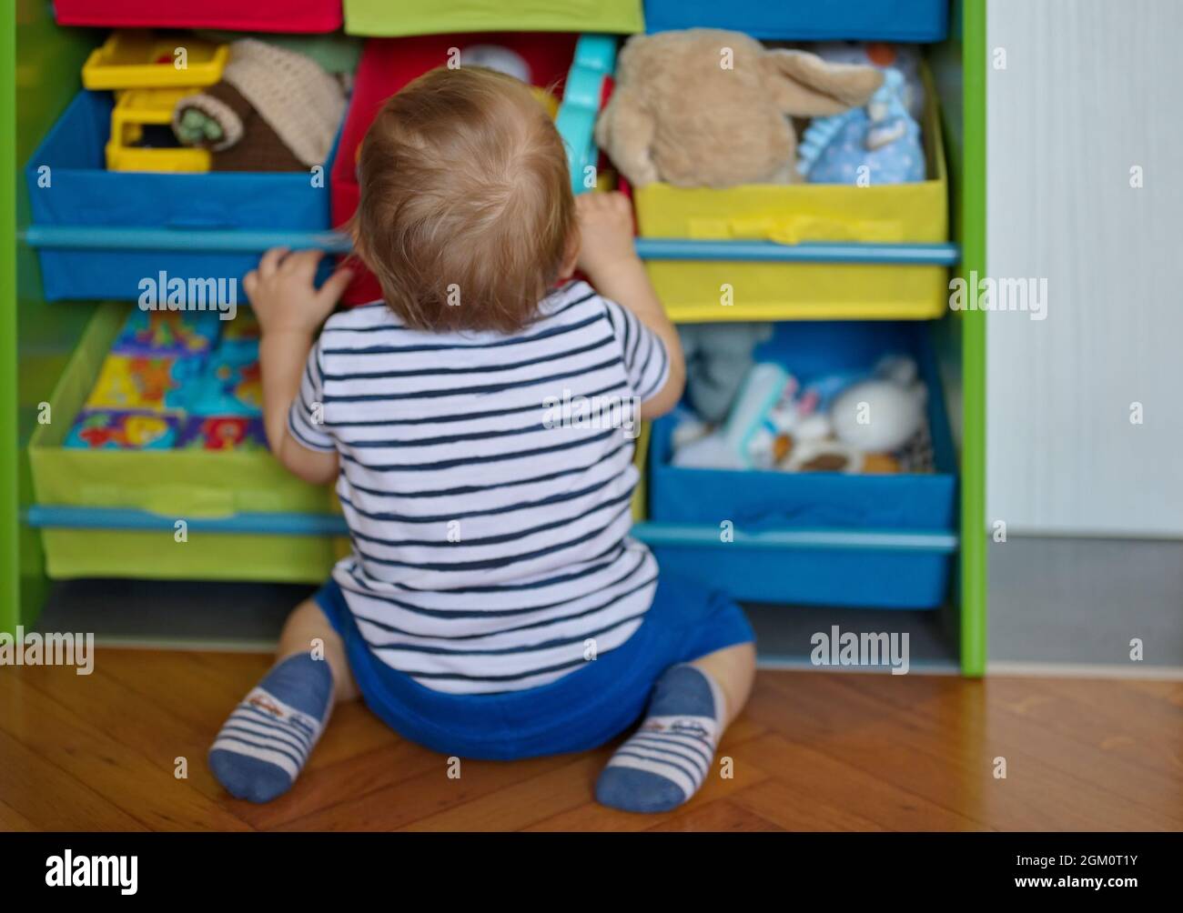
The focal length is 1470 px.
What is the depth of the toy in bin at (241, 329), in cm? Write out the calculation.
Opposite edges: (241, 307), (241, 355)
Actual size ≈ 6.0 cm
Size in pixels = 355 - 307 = 48 px
Depth = focal length · actual size / size in pixels = 1470 · 6.0 / 48 = 183.8 cm
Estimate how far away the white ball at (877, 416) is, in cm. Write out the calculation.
Opposite edges: (828, 415), (924, 414)
Actual size ≈ 11.3 cm
Size in pixels = √((924 - 828)² + (415 - 414)²) = 96 px
Depth = focal length · actual size / size in pixels = 1470 · 11.3 / 96 = 173.0 cm
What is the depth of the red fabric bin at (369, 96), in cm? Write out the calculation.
Opposite edges: (578, 35), (343, 295)
Actual size ≈ 41.3 cm
Size in pixels = √((578 - 343)² + (295 - 35)²) = 350 px
Depth = focal length · actual size / size in pixels = 1470 · 41.3 / 350 = 173.5 cm
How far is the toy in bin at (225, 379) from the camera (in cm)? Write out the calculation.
Opposite edges: (225, 342), (225, 415)
Actual size ≈ 8.8 cm
Size in pixels = 415 - 342 = 73 px
Depth = focal length · actual size / size in pixels = 1470 · 8.8 / 73 = 177.2 cm
